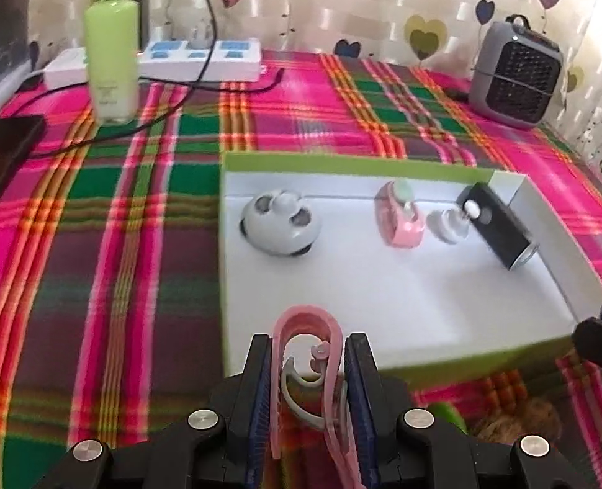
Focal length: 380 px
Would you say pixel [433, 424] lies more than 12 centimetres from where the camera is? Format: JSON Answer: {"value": false}
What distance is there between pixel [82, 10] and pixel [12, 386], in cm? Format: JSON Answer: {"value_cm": 50.0}
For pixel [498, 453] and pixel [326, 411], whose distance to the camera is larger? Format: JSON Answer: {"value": "pixel [326, 411]"}
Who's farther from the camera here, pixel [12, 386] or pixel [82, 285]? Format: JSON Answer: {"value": "pixel [82, 285]"}
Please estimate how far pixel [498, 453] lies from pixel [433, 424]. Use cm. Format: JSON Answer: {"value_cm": 1.7}
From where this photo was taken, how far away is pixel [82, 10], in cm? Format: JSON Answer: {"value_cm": 39.6}
